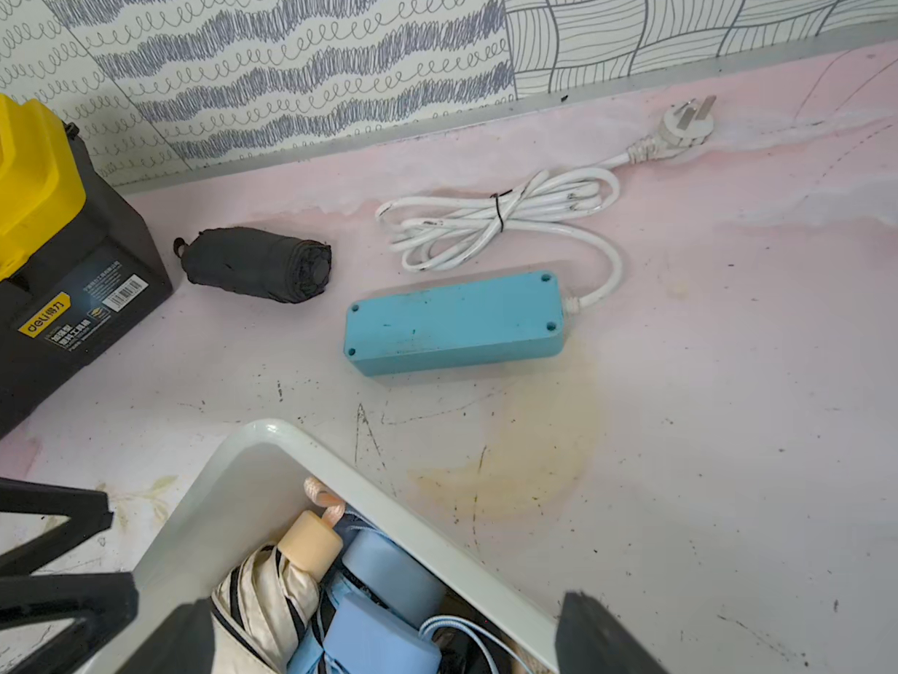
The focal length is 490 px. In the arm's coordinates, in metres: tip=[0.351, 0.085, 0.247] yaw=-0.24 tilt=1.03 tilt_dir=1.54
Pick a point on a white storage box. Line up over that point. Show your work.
White storage box: pixel (242, 504)
Spot straight below the gripper: (484, 643)
Gap right in the image ≈ -0.116 m
Gap up in the image ≈ 0.058 m
Image right, in the arm's axes = (cos(yaw), sin(yaw)) = (cos(-0.24), sin(-0.24)) = (0.971, -0.238)
Image up, in the arm's axes = (-sin(yaw), cos(yaw)) = (0.238, 0.971)
Move = gap right · image right + gap up · image up = -0.116 · (0.971, -0.238) + 0.058 · (0.238, 0.971) = (-0.099, 0.084) m
New position = tip + move = (0.351, 0.085) + (-0.099, 0.084) = (0.252, 0.169) m
Distance to move = √((-0.099)² + 0.084²) = 0.130 m
Already lined up (within 0.02 m)? 0.130 ≥ 0.02, so no
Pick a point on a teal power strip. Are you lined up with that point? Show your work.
Teal power strip: pixel (499, 318)
Spot straight below the gripper: (484, 643)
Gap right in the image ≈ 0.018 m
Gap up in the image ≈ 0.184 m
Image right, in the arm's axes = (cos(yaw), sin(yaw)) = (cos(-0.24), sin(-0.24)) = (0.971, -0.238)
Image up, in the arm's axes = (-sin(yaw), cos(yaw)) = (0.238, 0.971)
Move = gap right · image right + gap up · image up = 0.018 · (0.971, -0.238) + 0.184 · (0.238, 0.971) = (0.061, 0.174) m
New position = tip + move = (0.351, 0.085) + (0.061, 0.174) = (0.412, 0.259) m
Distance to move = √(0.061² + 0.174²) = 0.184 m
Lined up (within 0.02 m)? 0.184 ≥ 0.02, so no
